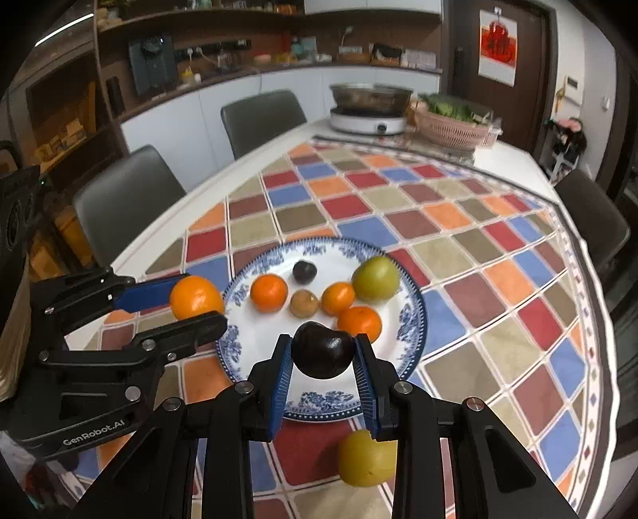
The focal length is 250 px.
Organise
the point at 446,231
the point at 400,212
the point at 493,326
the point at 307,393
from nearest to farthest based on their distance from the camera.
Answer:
1. the point at 307,393
2. the point at 493,326
3. the point at 446,231
4. the point at 400,212

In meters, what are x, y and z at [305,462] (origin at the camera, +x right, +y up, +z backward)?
(-0.014, -0.154, -0.160)

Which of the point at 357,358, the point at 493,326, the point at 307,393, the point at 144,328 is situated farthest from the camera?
the point at 144,328

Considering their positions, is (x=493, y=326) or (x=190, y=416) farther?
(x=493, y=326)

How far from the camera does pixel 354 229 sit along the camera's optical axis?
346mm

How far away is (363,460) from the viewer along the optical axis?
126 mm

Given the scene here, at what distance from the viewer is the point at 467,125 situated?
1.471 feet

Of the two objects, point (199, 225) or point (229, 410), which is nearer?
point (229, 410)

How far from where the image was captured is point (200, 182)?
99.1 centimetres

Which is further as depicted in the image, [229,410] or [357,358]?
[357,358]

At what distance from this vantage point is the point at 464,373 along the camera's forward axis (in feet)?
0.651

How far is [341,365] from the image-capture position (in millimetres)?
108

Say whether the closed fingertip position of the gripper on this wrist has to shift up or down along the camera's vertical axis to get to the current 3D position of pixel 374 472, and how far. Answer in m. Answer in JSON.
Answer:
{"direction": "down", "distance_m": 0.093}

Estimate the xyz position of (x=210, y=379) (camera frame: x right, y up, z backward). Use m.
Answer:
(-0.112, -0.104, -0.212)

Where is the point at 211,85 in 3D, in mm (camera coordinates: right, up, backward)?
(-507, 862, -786)

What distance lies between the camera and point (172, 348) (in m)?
0.096

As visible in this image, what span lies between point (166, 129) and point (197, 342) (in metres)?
1.035

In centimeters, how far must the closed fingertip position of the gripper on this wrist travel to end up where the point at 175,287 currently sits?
9.7

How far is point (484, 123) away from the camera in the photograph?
0.489 m

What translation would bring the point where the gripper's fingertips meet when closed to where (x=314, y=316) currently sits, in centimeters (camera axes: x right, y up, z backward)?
(-0.9, -0.6, -12.2)

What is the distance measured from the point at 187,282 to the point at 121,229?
0.746 meters

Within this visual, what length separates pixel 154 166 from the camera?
24.97 inches

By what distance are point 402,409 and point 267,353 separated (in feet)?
0.587

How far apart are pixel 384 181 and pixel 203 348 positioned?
0.413 meters

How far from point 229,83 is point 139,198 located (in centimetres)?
73.2

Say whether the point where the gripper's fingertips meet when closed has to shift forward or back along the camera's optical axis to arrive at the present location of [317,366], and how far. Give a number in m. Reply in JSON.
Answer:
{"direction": "back", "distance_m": 0.024}

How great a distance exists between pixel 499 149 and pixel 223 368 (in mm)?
1025
